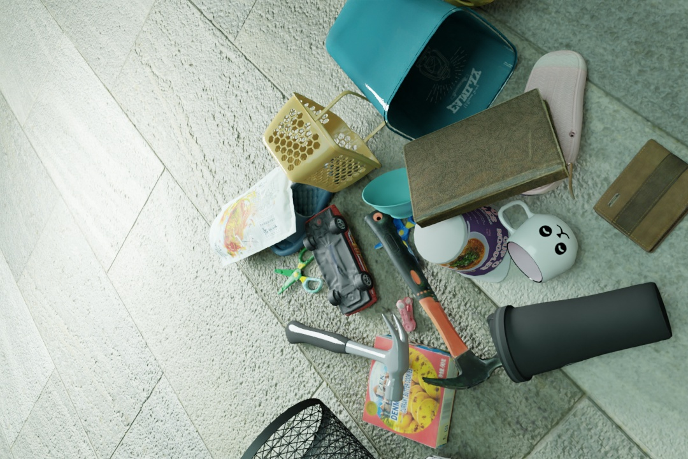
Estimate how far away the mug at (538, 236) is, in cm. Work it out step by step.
Opposite edges: (516, 200), (557, 276)
Actual span parallel to the image plane ~ 11.9 cm
Span in pixels = sqrt((557 - 516)**2 + (276 - 200)**2) = 86 px
Focal length ~ 580 px
Depth = focal length * actual span / span in pixels = 580 * 11.9 / 86 = 80.3 cm
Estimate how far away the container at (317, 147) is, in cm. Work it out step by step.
Opposite edges: (267, 126), (383, 126)
Actual span parallel to the image plane ~ 18.9 cm
Span in pixels = 383 - 267 = 116 px
Depth = focal length * actual span / span in pixels = 580 * 18.9 / 116 = 94.5 cm
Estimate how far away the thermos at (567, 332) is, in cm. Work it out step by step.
Opposite edges: (495, 347), (662, 298)
Actual span parallel to the image plane ~ 23.0 cm
Span in pixels = sqrt((662 - 495)**2 + (347 - 298)**2) = 174 px
Depth = focal length * actual span / span in pixels = 580 * 23.0 / 174 = 76.7 cm
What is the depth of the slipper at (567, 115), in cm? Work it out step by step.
Opposite edges: (556, 50), (554, 189)
Actual span parallel to the image plane ~ 19.8 cm
Span in pixels = sqrt((556 - 554)**2 + (189 - 50)**2) = 139 px
Depth = focal length * actual span / span in pixels = 580 * 19.8 / 139 = 82.6 cm
